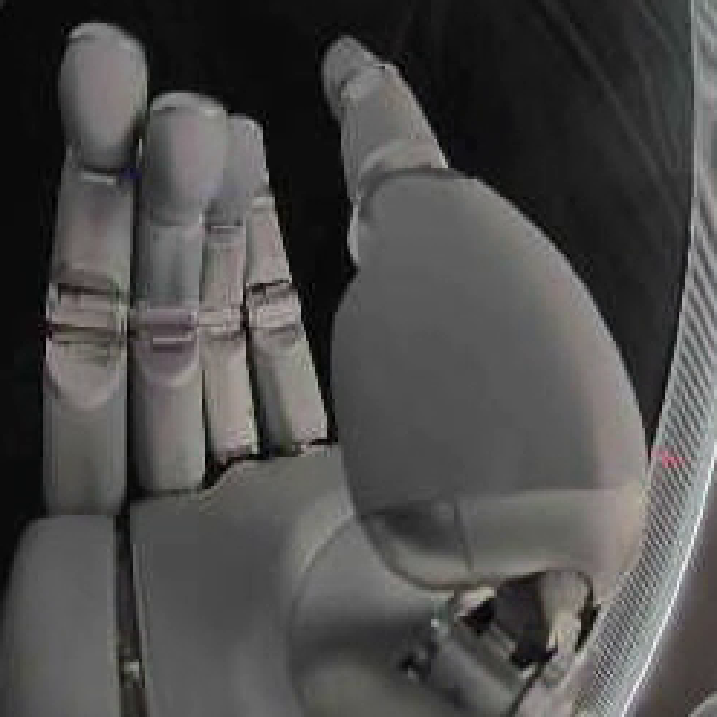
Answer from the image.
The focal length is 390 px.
<question>Does the camera see the point at (x=672, y=146) from a shorter distance than the point at (x=544, y=79)?
(A) Yes
(B) No</question>
<answer>B</answer>
<question>Please compute the straight-line distance between the point at (x=672, y=146) and the point at (x=663, y=229).
(A) 177 mm
(B) 483 mm
(C) 292 mm</question>
<answer>C</answer>
<question>Looking at this photo, what's the depth of the point at (x=663, y=229)?
(A) 2201 mm
(B) 1089 mm</question>
<answer>B</answer>
<question>Estimate the distance between the camera and the point at (x=663, y=252).
(A) 1590 mm
(B) 1101 mm</question>
<answer>B</answer>
<question>In this picture, how far from the camera is the point at (x=565, y=206)?
(A) 1725 mm
(B) 843 mm
(C) 412 mm
(D) 3529 mm</question>
<answer>B</answer>
<question>Please report the distance between the lens and the point at (x=426, y=30).
(A) 1283 mm
(B) 620 mm</question>
<answer>B</answer>
